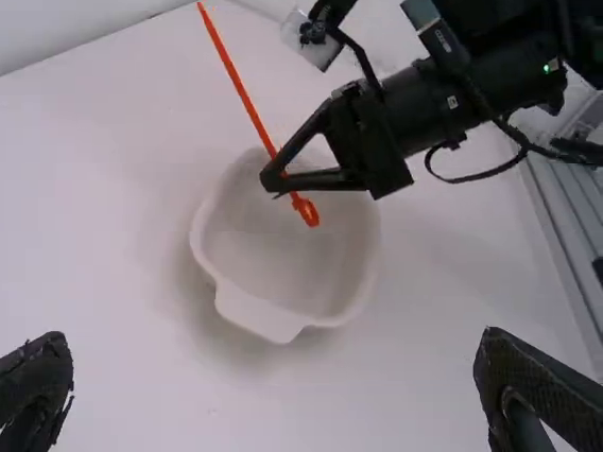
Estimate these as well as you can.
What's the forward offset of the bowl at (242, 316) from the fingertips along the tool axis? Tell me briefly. 133 millimetres.
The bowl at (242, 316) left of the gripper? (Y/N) Y.
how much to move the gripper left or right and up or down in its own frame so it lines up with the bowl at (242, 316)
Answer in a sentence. The gripper should go 19 millimetres to the left and 108 millimetres down.
